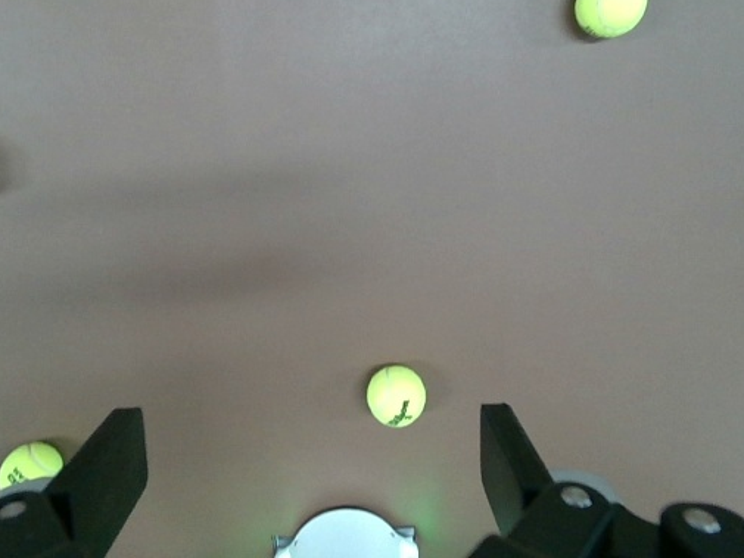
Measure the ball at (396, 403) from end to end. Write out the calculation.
True size ≈ 6.8 cm
Edge pixels: (396, 365), (396, 427)
Apparent size = 427 - 365 = 62 px
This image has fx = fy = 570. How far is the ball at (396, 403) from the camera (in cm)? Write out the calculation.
Distance from the camera = focal length * true size / apparent size = 570 * 6.8 / 62 = 62.5 cm
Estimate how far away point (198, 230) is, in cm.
64.8
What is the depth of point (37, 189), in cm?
63.3
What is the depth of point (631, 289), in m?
0.676
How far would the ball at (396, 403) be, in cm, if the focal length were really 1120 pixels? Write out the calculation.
Distance from the camera = focal length * true size / apparent size = 1120 * 6.8 / 62 = 122.8 cm
